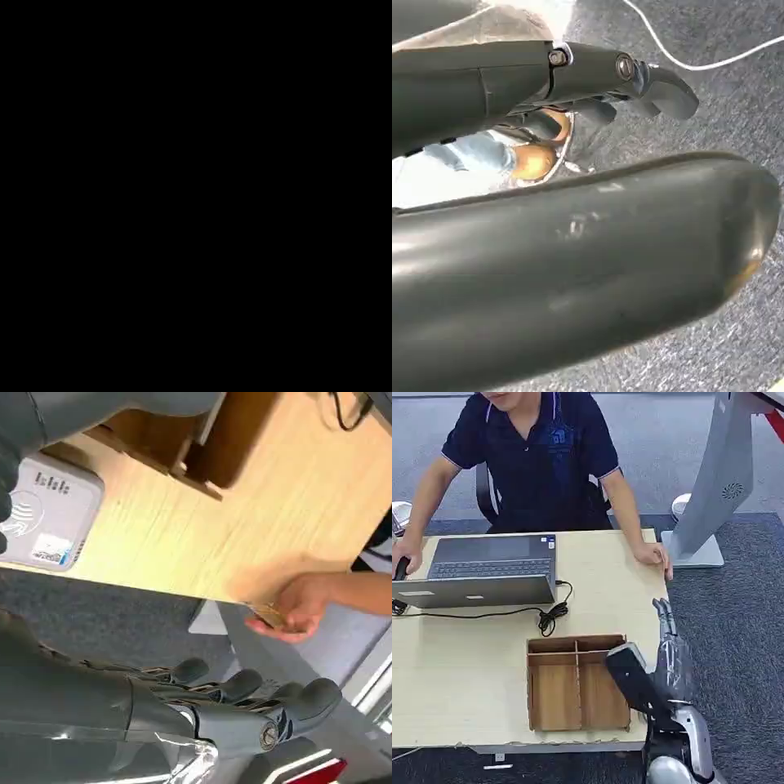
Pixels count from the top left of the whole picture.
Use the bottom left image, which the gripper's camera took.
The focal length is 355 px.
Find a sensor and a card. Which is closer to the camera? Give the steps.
Sensor: at (50, 514), depth ≈ 25.9 cm
Card: at (269, 615), depth ≈ 54.1 cm
Comparison: 25.9 < 54.1
Closer: sensor
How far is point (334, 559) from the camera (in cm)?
58.2
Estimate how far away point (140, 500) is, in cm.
32.0
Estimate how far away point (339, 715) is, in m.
1.16
